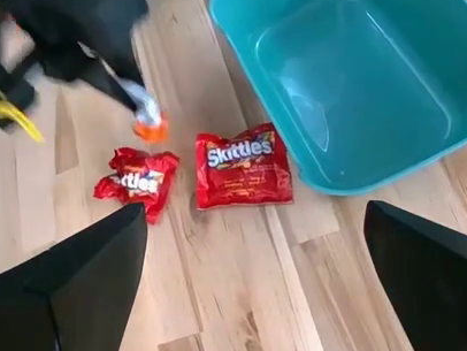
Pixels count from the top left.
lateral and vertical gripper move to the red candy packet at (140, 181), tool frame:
90mm to the left, then 90mm down.
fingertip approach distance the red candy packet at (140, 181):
218mm.
